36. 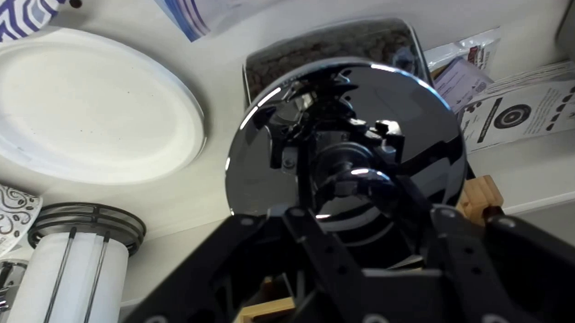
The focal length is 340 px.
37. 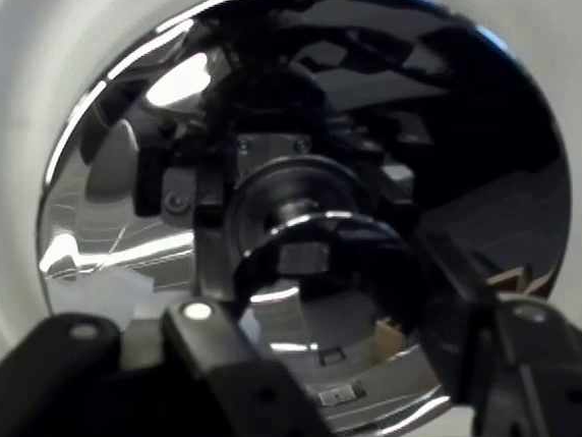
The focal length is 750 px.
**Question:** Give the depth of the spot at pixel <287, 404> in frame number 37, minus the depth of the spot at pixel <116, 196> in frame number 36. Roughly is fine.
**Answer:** -394 millimetres

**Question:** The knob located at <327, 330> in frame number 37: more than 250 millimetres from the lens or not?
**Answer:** No

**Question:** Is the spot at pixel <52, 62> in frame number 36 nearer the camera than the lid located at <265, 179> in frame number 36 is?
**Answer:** No

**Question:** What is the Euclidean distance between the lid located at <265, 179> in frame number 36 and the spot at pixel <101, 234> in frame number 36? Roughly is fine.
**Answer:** 400 millimetres

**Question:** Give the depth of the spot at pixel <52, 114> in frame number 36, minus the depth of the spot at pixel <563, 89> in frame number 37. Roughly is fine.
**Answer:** 151 millimetres

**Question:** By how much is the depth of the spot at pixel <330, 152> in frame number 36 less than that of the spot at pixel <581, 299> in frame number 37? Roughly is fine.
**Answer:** 43 millimetres

